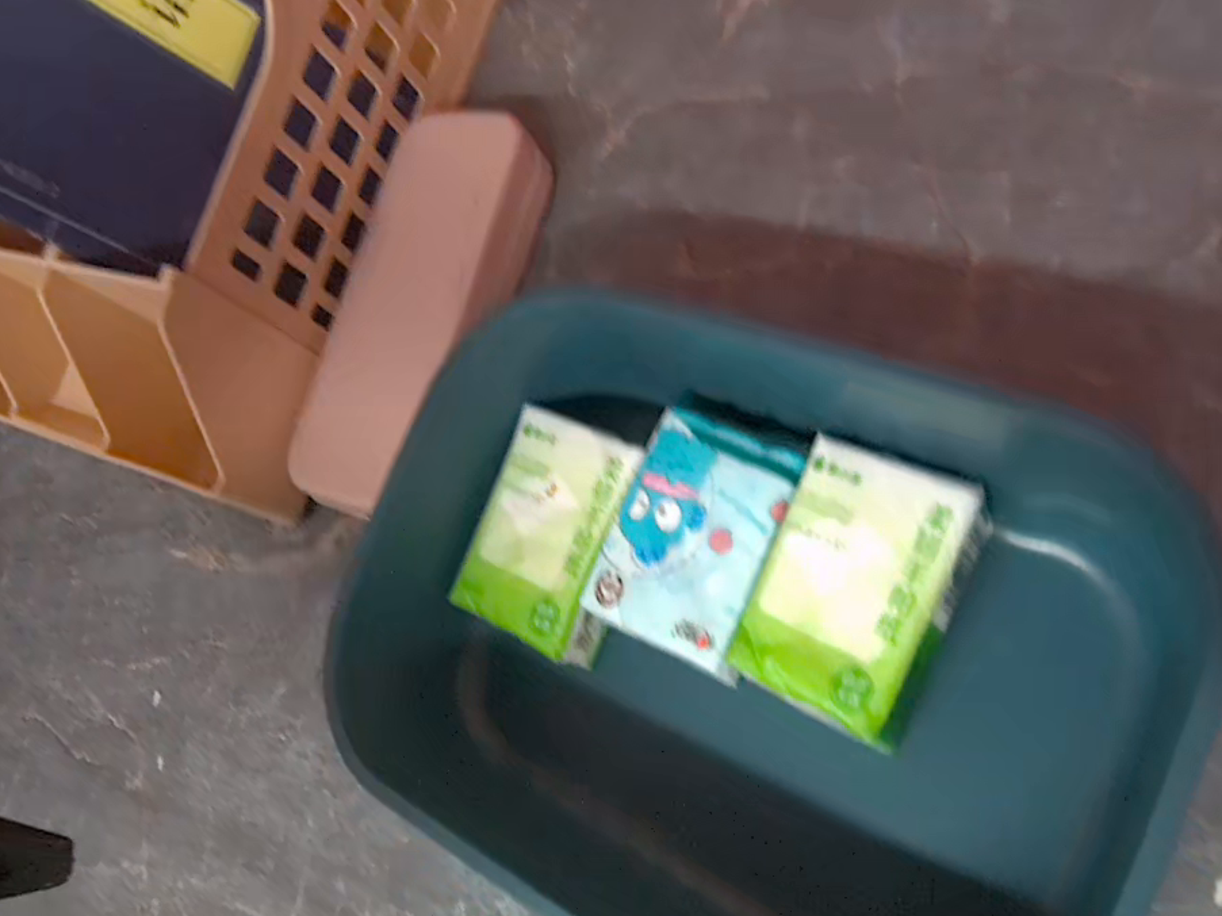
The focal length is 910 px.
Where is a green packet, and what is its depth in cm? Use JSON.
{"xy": [843, 625], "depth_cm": 26.3}
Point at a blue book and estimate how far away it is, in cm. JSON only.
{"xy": [76, 33], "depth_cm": 35.4}
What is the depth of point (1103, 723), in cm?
25.5
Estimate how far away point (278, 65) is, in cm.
34.7
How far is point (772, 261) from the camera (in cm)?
33.7
